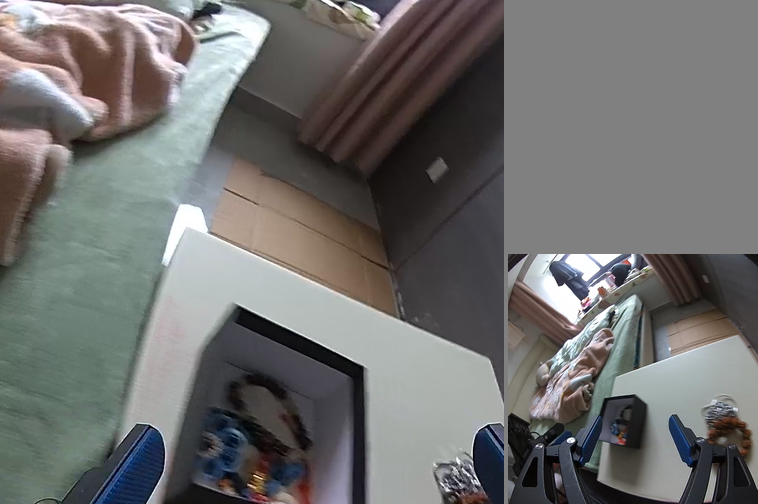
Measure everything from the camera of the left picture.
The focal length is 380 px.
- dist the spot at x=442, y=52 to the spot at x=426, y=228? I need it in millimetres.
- around 804 mm
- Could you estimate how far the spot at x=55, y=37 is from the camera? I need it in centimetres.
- around 32.2 cm
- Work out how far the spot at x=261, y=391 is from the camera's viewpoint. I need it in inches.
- around 10.2 in
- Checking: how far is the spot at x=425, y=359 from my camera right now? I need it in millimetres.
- around 381 mm
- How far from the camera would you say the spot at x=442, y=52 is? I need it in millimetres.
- around 1331 mm
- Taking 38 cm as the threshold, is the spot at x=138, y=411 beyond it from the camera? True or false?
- false
